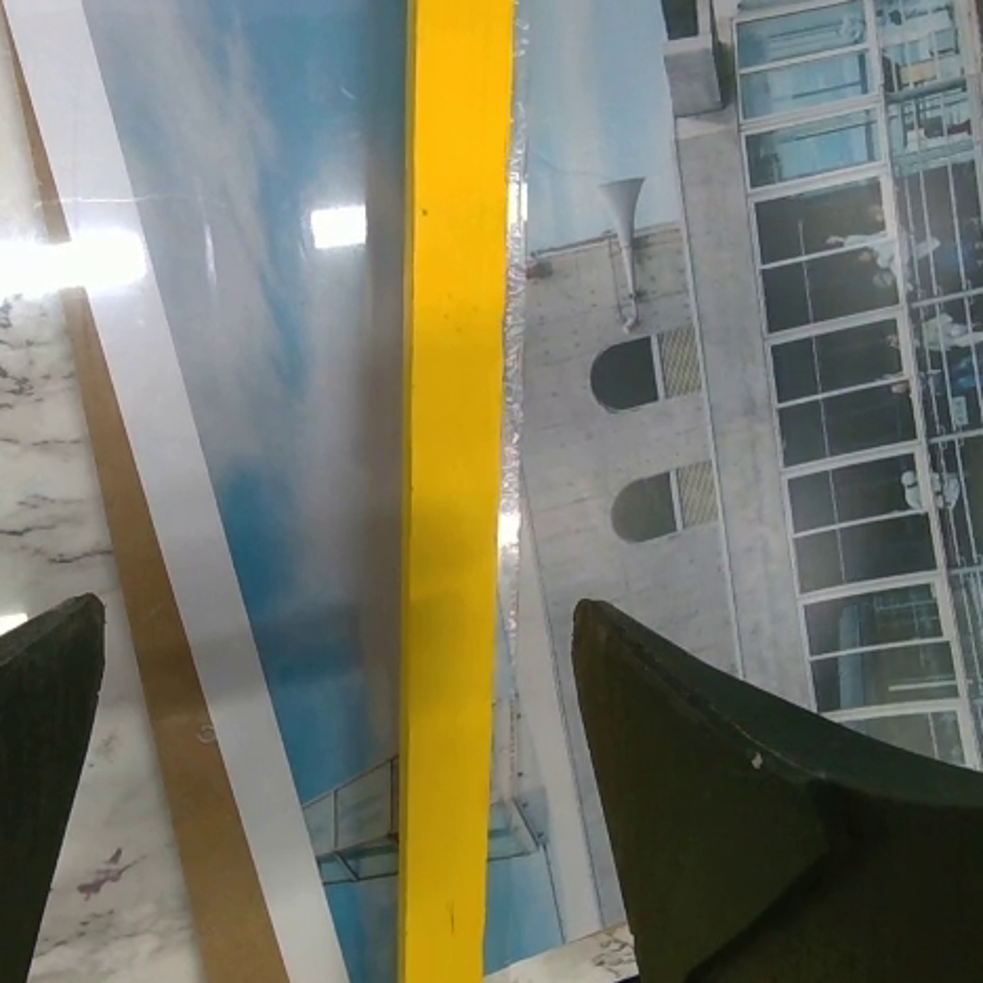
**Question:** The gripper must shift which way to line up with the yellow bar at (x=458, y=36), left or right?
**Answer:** I'd say right.

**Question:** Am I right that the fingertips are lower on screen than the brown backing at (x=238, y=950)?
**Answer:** No.

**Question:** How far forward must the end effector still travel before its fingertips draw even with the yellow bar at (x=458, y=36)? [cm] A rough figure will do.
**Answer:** 10 cm.

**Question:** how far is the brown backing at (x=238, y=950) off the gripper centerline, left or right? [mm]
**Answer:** I'd say 29 mm to the left.

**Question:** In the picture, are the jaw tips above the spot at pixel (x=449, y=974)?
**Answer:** Yes.

